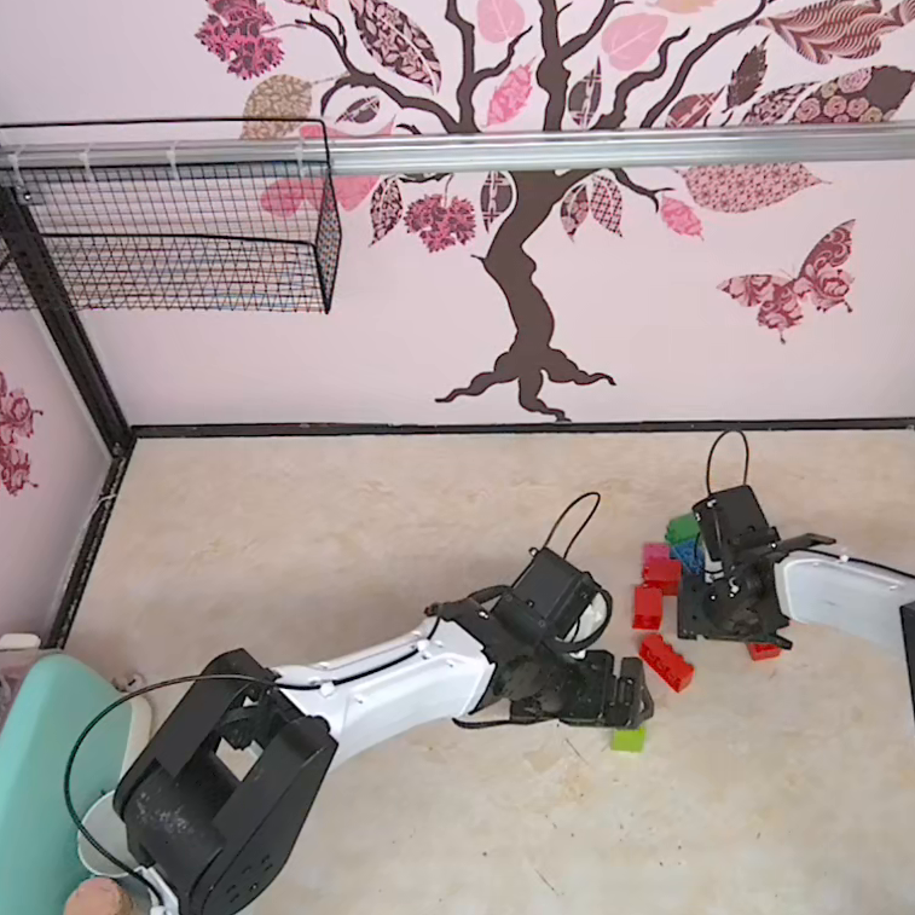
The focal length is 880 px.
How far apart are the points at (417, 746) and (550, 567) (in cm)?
31.9
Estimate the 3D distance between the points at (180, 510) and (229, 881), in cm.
74.3
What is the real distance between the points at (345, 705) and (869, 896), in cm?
60.3
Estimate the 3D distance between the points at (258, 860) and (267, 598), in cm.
59.0
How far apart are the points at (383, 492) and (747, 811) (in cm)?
59.4
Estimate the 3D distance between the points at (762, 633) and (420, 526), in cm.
44.5
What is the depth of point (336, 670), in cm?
55.1
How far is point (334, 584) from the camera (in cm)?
107.8
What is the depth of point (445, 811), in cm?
90.1
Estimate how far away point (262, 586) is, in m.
1.073
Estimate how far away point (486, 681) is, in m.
0.648
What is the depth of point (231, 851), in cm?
47.4
